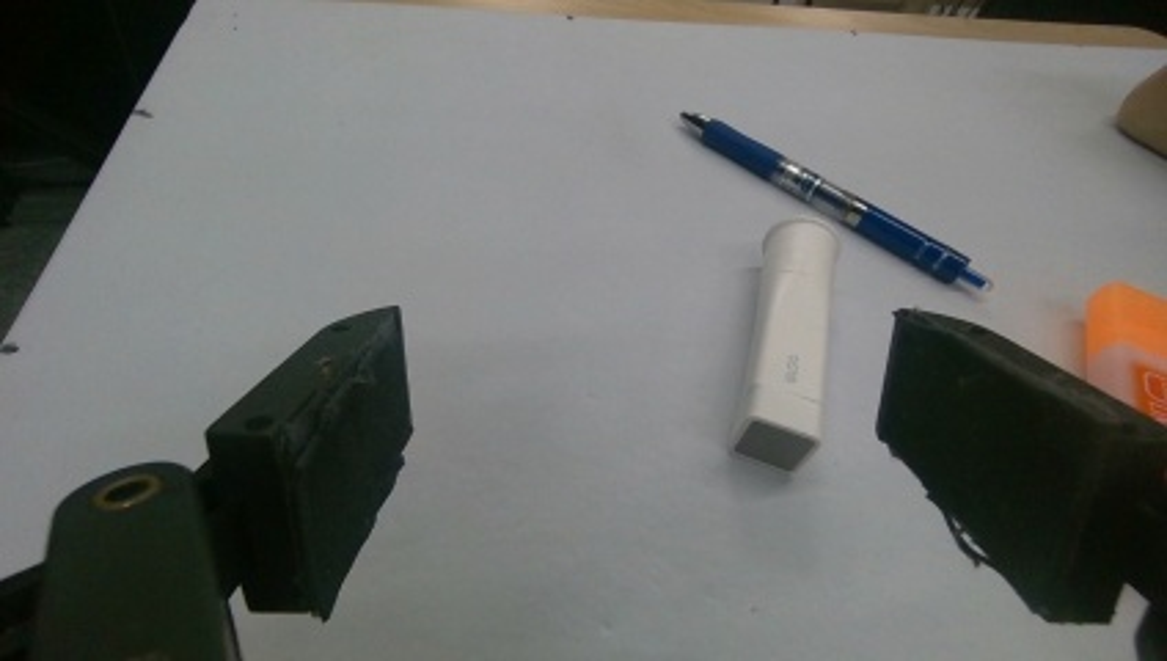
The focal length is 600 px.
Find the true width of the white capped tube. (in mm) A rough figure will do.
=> 21 millimetres
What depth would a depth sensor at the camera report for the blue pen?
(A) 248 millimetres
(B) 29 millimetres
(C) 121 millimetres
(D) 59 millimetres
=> (A)
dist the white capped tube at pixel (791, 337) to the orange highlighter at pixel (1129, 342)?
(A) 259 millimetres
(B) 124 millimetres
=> (B)
